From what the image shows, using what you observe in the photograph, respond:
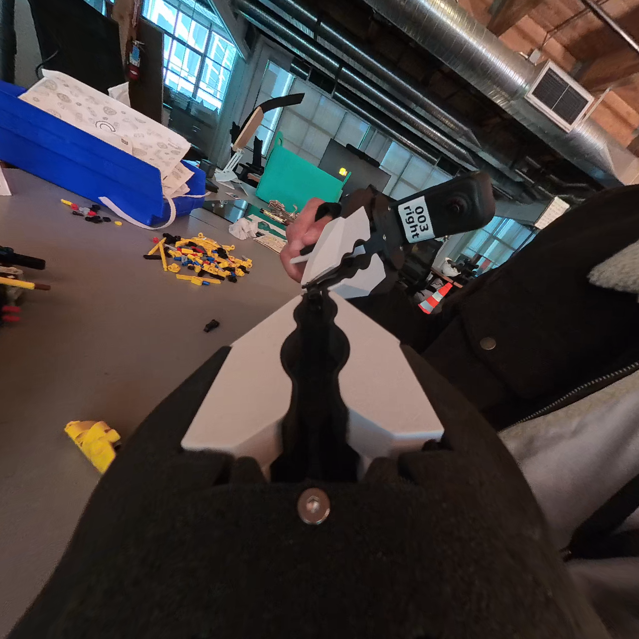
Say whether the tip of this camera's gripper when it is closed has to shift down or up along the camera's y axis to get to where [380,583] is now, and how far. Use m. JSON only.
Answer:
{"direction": "down", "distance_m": 0.055}

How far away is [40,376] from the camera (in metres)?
0.192

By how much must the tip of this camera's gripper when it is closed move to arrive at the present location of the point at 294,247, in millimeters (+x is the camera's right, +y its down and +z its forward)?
(-24, -55, 104)

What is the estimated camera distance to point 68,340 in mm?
225

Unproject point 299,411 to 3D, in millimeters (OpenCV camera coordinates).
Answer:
(-19, 88, 257)

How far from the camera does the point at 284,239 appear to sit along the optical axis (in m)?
0.895

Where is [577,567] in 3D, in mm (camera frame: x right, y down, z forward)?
(198, 190, 206)

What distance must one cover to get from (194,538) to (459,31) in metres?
4.095

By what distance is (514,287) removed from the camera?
0.334 meters

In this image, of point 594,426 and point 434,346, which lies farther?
point 434,346

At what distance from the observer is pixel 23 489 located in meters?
0.142

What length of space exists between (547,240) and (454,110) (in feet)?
18.156

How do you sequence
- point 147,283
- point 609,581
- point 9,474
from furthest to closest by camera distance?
1. point 147,283
2. point 609,581
3. point 9,474

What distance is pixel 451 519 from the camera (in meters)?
0.048

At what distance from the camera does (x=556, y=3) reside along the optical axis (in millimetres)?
2589

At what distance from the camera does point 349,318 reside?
4.34 inches

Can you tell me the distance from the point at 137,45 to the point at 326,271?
4.820 metres

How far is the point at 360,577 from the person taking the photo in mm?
42

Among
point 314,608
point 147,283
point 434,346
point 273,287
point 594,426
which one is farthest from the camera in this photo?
point 273,287

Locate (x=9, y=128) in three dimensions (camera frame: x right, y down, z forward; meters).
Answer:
(-0.467, -0.288, 0.403)

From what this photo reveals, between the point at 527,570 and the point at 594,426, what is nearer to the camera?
the point at 527,570

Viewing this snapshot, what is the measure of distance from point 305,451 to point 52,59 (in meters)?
1.483

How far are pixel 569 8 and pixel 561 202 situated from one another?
176.4 centimetres

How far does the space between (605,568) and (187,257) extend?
56.0 centimetres

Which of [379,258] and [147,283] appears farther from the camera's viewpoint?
[147,283]

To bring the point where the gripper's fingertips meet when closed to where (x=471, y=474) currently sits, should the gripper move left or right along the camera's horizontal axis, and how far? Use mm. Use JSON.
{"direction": "right", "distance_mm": 33}

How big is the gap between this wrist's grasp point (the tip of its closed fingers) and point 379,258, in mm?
107
